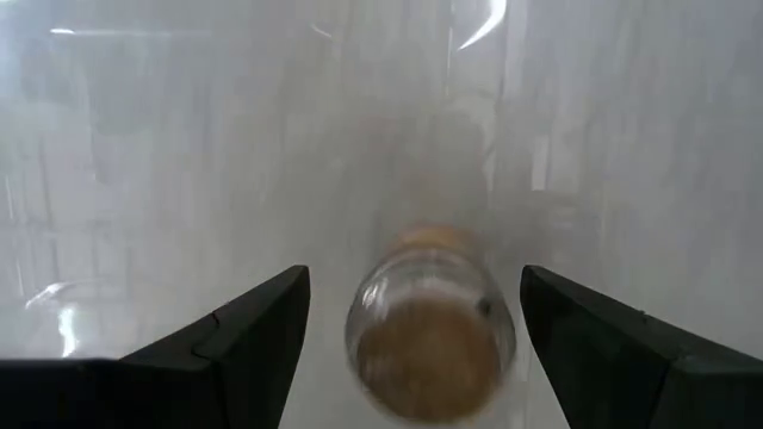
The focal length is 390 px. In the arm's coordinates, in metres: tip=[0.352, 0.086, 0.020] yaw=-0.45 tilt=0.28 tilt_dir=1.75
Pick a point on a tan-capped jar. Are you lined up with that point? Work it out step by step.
Tan-capped jar: at (430, 334)
Going straight down, the gripper lands at: (420, 285)
Gap right in the picture ≈ 0.005 m
Gap up in the picture ≈ -0.003 m
Picture right, in the arm's axes = (cos(yaw), sin(yaw)) = (cos(-0.45), sin(-0.45)) = (0.900, -0.435)
Picture up, in the arm's axes = (-sin(yaw), cos(yaw)) = (0.435, 0.900)
Move = gap right * picture right + gap up * picture up = 0.005 * (0.900, -0.435) + (-0.003) * (0.435, 0.900) = (0.003, -0.005) m
New position = tip + move = (0.352, 0.086) + (0.003, -0.005) = (0.355, 0.081) m
Length of the move = sqrt(0.003^2 + (-0.005)^2) = 0.006 m
Lined up (within 0.02 m)? 0.006 < 0.02, so yes
